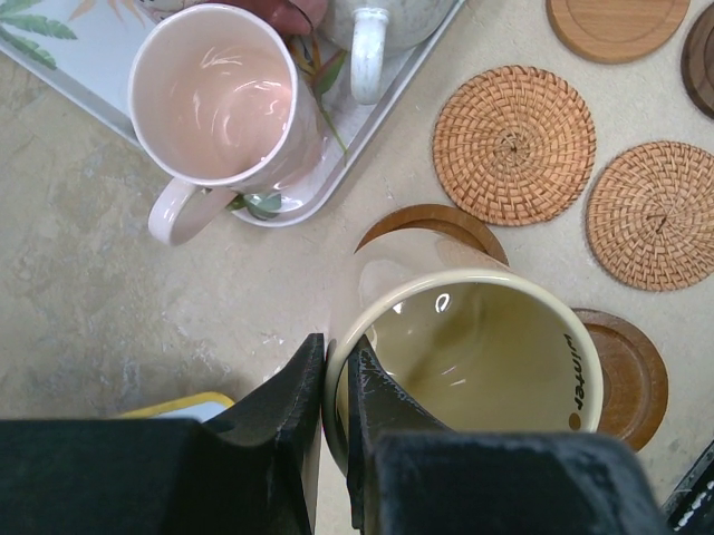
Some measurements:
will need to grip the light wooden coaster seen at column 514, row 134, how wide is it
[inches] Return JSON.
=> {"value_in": 4.2}
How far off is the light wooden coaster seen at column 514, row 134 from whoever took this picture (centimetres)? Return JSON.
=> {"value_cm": 29.0}
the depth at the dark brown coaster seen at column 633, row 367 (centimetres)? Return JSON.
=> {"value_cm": 28.7}
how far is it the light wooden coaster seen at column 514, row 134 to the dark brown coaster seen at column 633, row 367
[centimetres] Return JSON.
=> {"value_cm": 17.5}
